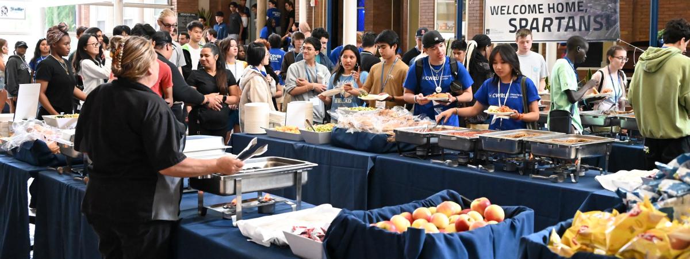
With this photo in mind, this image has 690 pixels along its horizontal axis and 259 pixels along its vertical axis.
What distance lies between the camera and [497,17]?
24.5ft

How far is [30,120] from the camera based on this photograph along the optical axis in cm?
455

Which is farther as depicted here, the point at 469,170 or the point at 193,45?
the point at 193,45

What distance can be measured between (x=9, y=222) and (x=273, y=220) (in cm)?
204

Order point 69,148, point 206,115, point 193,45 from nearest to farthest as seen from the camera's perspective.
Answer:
1. point 69,148
2. point 206,115
3. point 193,45

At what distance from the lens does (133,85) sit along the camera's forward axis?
8.24 ft

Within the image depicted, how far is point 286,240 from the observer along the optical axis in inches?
95.0

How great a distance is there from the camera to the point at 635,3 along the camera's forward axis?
11.9m

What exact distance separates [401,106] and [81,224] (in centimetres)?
284

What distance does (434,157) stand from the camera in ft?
14.1

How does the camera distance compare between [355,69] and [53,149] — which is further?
[355,69]

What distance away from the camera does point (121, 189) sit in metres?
2.55

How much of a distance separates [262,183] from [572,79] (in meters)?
2.82

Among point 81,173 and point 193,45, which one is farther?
point 193,45

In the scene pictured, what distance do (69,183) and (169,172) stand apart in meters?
1.27

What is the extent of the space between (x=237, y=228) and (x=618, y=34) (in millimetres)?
5088

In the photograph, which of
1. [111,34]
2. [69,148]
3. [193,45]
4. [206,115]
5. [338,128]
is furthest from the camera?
[111,34]

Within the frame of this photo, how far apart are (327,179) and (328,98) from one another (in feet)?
4.94

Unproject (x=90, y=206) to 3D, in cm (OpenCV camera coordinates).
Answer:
(-94, 29, 261)

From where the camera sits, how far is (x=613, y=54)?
6.20m

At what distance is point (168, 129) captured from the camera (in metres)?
2.48

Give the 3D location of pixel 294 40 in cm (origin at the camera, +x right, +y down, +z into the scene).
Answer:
(-66, -115, 910)

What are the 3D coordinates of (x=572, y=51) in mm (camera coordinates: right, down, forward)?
(1599, -547, 4926)
